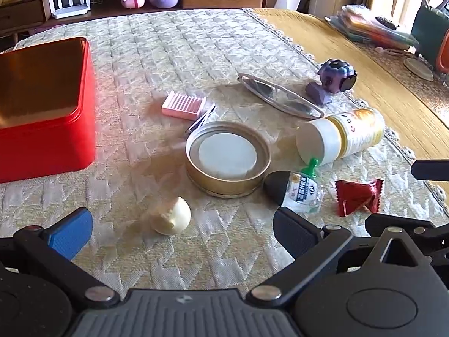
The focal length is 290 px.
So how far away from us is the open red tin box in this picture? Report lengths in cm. 20.7 centimetres
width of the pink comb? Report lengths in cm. 4.3 centimetres
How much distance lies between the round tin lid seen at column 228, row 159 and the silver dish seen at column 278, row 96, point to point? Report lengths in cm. 14.9 centimetres
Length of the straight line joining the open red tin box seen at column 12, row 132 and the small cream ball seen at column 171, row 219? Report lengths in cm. 14.9 centimetres
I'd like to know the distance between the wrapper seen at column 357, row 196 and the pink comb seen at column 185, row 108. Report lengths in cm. 20.0 centimetres
